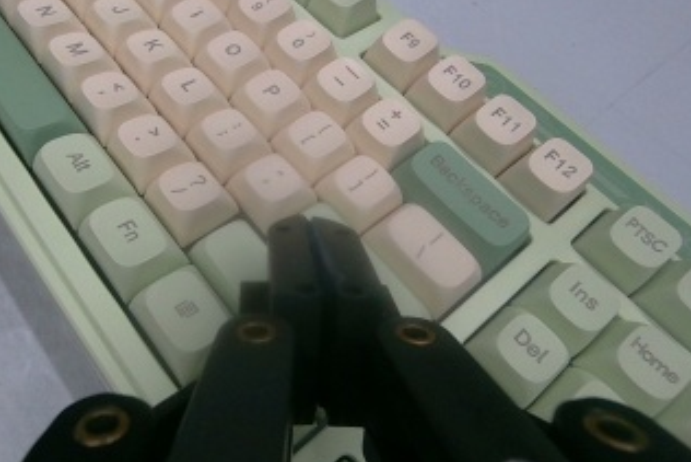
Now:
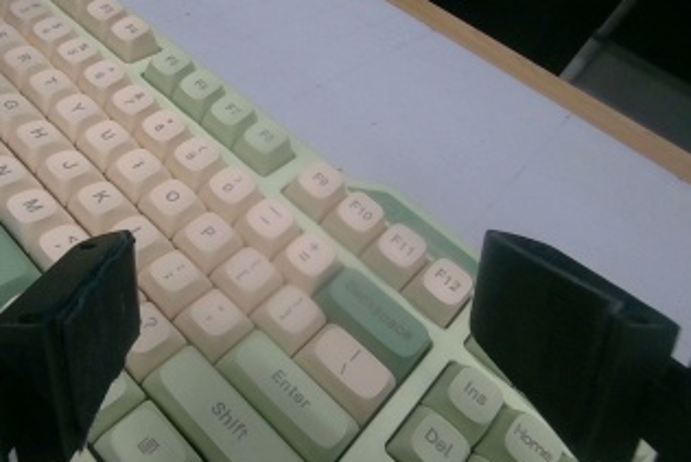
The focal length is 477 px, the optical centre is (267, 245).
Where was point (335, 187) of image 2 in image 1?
[427, 49]
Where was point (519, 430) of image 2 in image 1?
[637, 343]
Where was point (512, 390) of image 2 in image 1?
[629, 301]
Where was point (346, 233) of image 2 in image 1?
[436, 104]
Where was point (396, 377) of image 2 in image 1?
[485, 268]
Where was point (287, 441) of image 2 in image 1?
hidden
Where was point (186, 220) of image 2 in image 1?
[248, 76]
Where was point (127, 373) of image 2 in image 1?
[168, 231]
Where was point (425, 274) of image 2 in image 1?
[531, 156]
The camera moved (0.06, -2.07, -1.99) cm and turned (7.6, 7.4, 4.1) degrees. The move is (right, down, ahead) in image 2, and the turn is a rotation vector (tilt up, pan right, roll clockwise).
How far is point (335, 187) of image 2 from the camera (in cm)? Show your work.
Same point in image 1: (427, 49)
Lens distortion: small
Without the rotation = (427, 49) rotated by (-7.6, -7.4, -4.1) degrees = (345, 117)
Disparity in y = 117 - 187 = -70 px
Pixels from centre = 117 - 245 = -128 px
Depth = (focal length · move down - pixels from centre · move ahead) / disparity = (477 · (-2.07) - (-128) · (-1.99)) / (-70) = (-987.39 - 254.72) / (-70) = -1242.11 / (-70) = 17.7 cm
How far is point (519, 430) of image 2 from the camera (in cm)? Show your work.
Same point in image 1: (637, 343)
Lens distortion: small
Without the rotation = (637, 343) rotated by (-7.6, -7.4, -4.1) degrees = (564, 376)
Disparity in y = 376 - 430 = -54 px
Pixels from centre = 376 - 245 = 131 px
Depth = (focal length · move down - pixels from centre · move ahead) / disparity = (477 · (-2.07) - 131 · (-1.99)) / (-54) = (-987.39 - (-260.69)) / (-54) = -726.7 / (-54) = 13.5 cm
